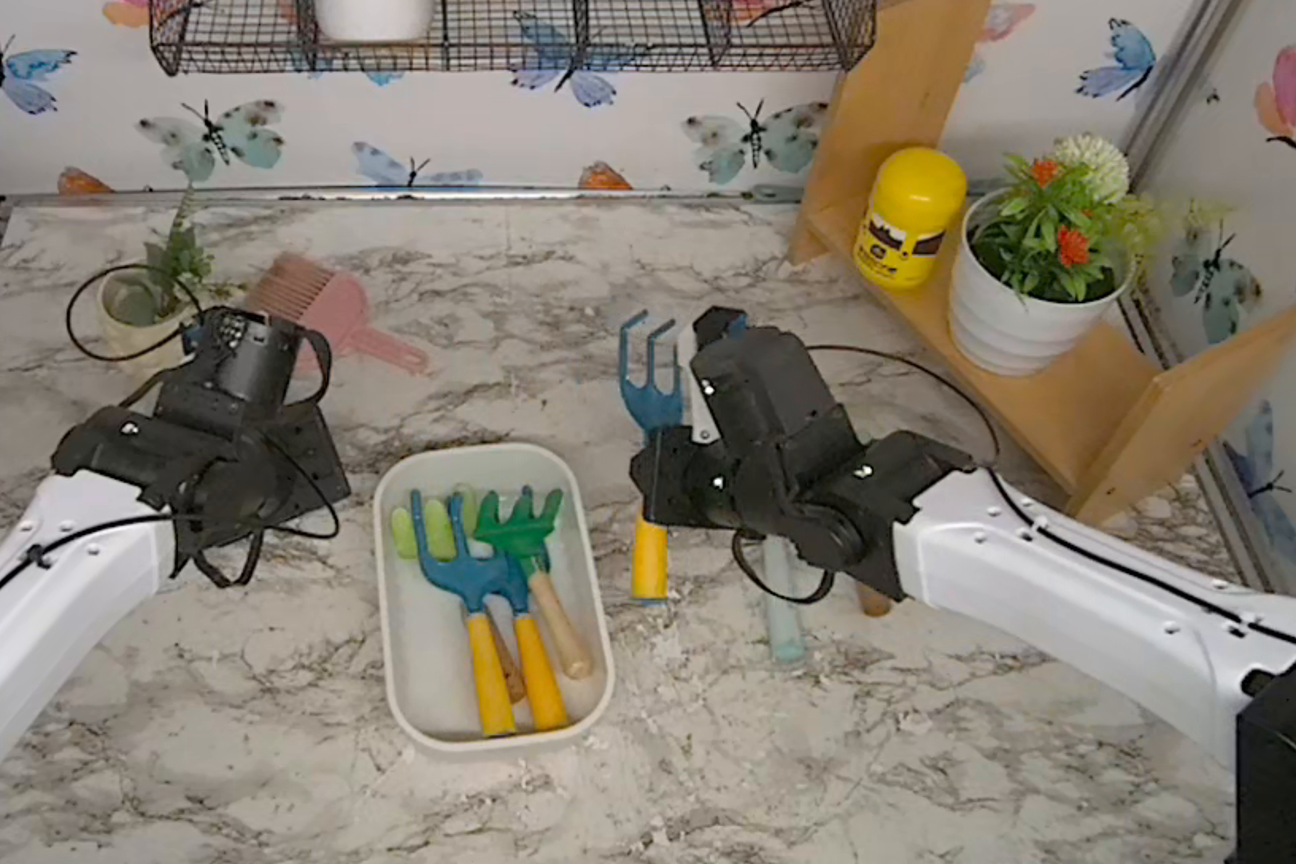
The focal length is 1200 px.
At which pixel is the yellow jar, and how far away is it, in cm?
(918, 191), 99.5 cm
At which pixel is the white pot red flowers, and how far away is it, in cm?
(1044, 251), 88.5 cm
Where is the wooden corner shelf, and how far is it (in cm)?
(1090, 420), 96.6 cm
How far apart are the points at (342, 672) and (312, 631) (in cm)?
4.3
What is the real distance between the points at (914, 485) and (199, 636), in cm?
57.5
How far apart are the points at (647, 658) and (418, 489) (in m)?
0.223
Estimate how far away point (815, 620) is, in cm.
94.4
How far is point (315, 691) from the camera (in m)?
0.909
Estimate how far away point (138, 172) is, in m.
1.248
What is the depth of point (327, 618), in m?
0.950
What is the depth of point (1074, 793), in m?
0.865
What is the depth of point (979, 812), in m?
0.857
